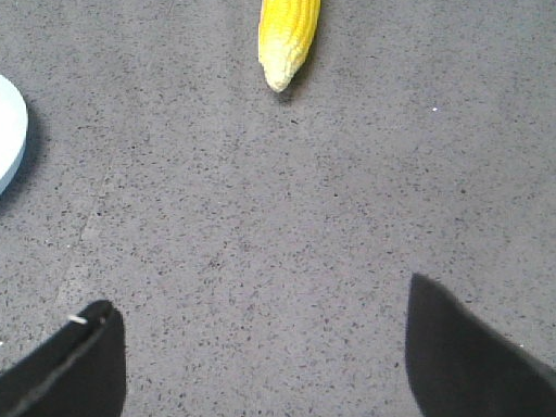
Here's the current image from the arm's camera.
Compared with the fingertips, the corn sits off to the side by 18 mm to the right.
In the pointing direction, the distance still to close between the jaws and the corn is 331 mm.
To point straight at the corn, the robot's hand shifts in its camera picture up.
